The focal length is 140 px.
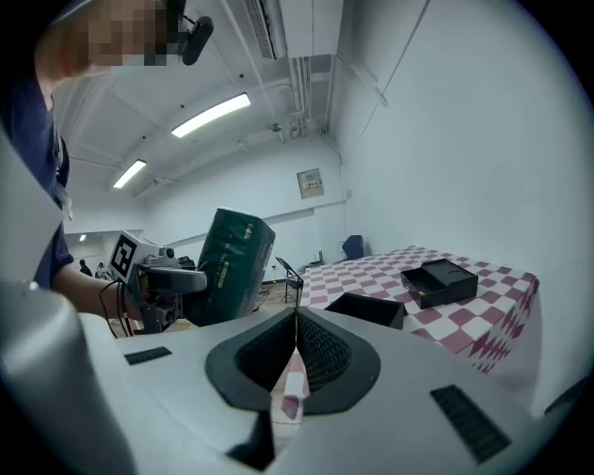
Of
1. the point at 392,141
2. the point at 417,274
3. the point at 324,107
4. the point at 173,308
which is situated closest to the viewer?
the point at 173,308

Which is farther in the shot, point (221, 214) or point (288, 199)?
point (288, 199)

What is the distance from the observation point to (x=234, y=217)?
0.174 meters

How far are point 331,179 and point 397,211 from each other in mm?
1795

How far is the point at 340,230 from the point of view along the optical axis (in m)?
2.865

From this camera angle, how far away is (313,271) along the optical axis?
1.110 m

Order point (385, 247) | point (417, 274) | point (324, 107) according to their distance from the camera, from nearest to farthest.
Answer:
1. point (417, 274)
2. point (385, 247)
3. point (324, 107)

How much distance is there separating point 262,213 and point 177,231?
2.613 metres

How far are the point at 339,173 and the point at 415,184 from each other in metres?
2.040

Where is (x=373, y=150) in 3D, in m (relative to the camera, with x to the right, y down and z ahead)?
(0.889, -1.012, 1.392)

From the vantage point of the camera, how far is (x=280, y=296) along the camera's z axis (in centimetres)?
245.9

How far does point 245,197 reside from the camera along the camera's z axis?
2.986 metres

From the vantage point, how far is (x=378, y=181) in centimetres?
147.7

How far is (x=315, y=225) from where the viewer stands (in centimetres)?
293.7

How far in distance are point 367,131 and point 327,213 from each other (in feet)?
5.608

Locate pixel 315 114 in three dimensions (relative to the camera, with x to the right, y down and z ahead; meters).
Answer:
(0.361, -2.367, 2.212)

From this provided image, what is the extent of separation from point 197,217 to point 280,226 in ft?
7.156

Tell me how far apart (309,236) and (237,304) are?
283.5 cm

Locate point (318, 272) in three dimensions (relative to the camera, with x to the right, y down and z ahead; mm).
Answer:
(165, 265, 1055)

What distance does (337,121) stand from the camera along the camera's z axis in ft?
6.975

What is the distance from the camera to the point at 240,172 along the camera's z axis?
9.640ft

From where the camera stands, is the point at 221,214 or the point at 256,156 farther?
the point at 256,156

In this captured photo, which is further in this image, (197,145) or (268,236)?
(197,145)
